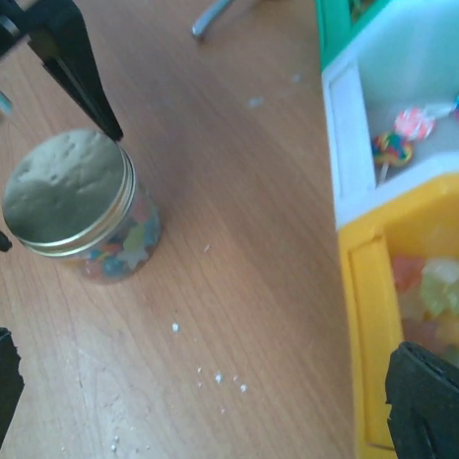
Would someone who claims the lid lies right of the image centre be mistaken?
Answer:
yes
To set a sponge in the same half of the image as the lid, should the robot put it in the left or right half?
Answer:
left
